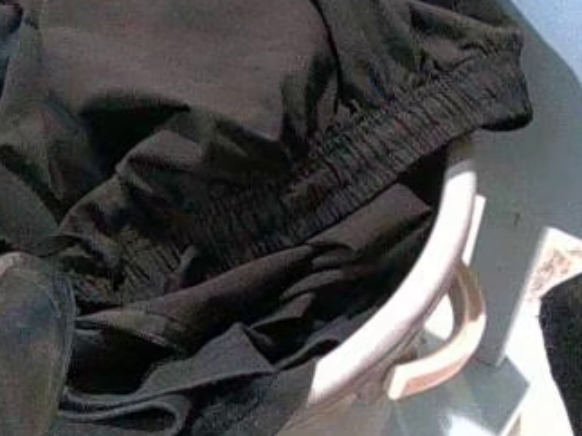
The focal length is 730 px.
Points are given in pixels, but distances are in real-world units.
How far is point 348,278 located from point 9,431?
0.250 metres

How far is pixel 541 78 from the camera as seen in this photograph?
413mm

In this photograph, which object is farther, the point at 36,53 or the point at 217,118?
the point at 36,53

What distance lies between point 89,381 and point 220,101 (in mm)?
128

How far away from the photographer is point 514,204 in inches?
18.61

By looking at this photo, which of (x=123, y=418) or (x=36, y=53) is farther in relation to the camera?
(x=36, y=53)

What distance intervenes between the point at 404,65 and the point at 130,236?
0.149 metres

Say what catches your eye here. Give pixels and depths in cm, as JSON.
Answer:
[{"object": "white basket", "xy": [438, 258], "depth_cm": 31.9}]

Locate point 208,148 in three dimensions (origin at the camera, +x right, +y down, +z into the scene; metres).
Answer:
(-0.035, -0.029, 0.307)

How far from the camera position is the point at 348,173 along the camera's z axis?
1.100ft

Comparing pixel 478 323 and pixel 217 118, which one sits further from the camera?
pixel 478 323

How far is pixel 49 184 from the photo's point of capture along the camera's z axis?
37.0 centimetres

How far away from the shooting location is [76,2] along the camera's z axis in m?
0.373

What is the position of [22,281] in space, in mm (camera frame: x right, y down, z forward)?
(-33, 8, 88)

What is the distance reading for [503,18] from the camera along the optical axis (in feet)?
1.219

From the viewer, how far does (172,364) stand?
0.280 metres

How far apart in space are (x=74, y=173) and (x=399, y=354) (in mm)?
178

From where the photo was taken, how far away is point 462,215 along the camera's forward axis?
332 mm
